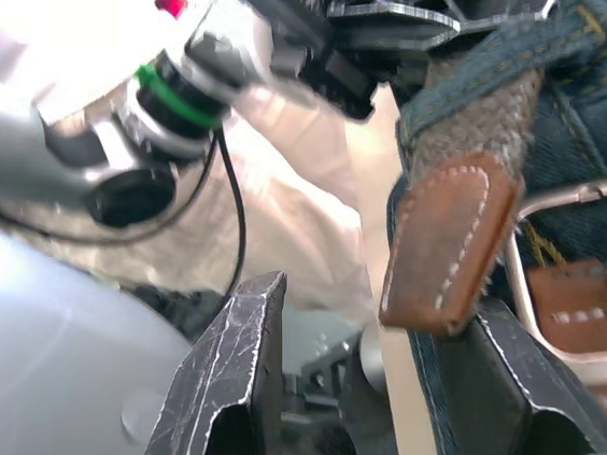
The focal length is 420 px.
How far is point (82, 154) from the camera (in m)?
0.265
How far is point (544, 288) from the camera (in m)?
0.103
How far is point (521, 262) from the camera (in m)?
0.106
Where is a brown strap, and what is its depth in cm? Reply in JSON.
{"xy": [455, 215], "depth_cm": 7.4}
